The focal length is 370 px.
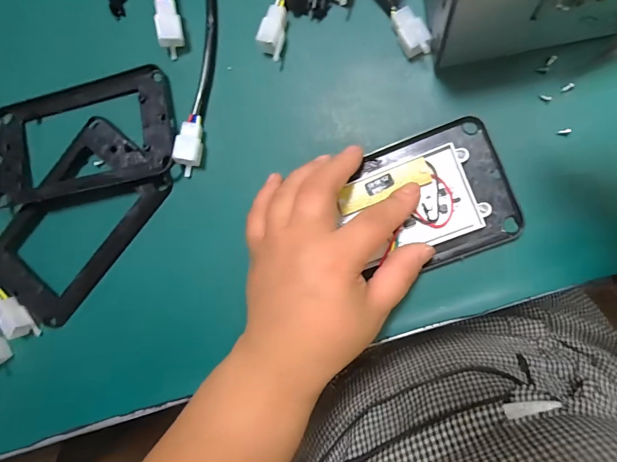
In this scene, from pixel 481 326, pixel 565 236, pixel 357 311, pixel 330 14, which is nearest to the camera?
pixel 357 311

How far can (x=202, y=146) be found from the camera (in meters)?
0.288

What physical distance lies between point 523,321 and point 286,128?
281mm

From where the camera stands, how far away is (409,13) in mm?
248

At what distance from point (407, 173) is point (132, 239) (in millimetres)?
217

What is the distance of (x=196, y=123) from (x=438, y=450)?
11.00 inches

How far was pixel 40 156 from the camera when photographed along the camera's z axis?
320mm

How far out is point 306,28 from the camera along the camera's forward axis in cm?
27.7

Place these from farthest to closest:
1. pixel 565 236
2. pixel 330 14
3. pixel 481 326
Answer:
pixel 481 326
pixel 330 14
pixel 565 236

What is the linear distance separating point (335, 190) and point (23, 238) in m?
0.267

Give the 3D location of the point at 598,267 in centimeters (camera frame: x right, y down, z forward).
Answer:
(18.8, 2.4, 22.9)

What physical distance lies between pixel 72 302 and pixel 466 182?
31.1 cm

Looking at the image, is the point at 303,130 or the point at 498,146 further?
the point at 303,130

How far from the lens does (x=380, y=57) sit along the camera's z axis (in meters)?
0.263

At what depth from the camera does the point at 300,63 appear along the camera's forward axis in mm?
279

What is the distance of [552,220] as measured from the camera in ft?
0.805

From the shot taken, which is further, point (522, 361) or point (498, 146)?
point (522, 361)

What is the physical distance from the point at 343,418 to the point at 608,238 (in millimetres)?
238

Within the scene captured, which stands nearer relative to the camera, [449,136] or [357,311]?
[357,311]

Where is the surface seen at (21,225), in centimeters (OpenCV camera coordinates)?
(-23.3, -0.4, 32.2)

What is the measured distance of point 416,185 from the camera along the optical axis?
0.799 ft

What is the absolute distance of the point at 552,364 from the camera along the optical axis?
0.293 m

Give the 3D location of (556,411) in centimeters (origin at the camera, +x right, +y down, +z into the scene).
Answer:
(15.8, 11.5, 22.6)
